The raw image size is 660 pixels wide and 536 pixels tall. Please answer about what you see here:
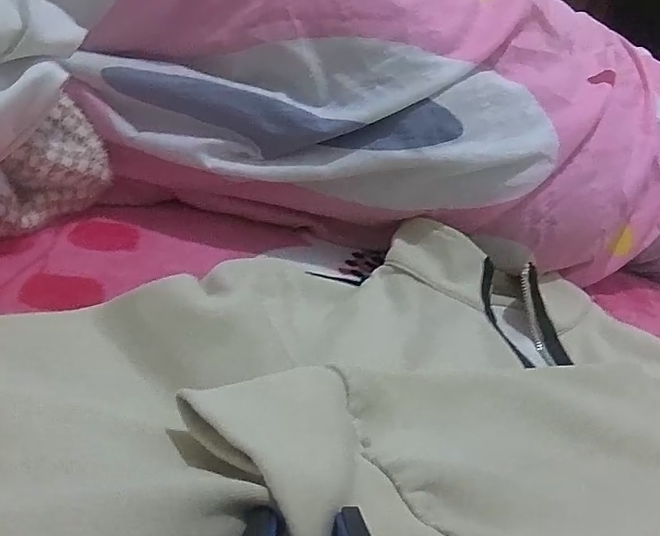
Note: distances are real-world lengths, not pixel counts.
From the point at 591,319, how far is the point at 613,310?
132 mm

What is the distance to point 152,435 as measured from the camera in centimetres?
19.1

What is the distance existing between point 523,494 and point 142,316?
6.99 inches

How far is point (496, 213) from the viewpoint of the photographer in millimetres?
440

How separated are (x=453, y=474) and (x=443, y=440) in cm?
2.6

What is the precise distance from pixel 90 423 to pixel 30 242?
188 mm

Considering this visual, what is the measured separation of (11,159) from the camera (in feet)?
1.05

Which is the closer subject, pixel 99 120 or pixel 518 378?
pixel 518 378

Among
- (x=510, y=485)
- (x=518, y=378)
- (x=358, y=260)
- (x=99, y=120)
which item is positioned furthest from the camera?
(x=358, y=260)

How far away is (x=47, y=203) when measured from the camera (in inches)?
13.92

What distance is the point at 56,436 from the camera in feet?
0.58

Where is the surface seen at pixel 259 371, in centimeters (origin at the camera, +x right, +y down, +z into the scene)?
(-2.9, 4.2, 24.0)

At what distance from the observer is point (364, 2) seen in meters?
0.39

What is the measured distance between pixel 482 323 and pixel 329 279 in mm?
105

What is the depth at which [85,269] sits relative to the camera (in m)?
0.32

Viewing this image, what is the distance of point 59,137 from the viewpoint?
357 mm

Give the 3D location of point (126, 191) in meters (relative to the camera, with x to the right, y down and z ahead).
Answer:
(-0.144, -0.059, 0.409)

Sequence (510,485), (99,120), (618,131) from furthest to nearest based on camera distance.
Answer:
1. (618,131)
2. (99,120)
3. (510,485)

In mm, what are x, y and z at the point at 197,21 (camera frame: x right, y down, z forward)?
(-86, -172, 376)

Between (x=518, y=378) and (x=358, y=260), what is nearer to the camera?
(x=518, y=378)

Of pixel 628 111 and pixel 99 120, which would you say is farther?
pixel 628 111

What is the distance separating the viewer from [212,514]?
0.481ft

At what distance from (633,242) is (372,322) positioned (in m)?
0.42
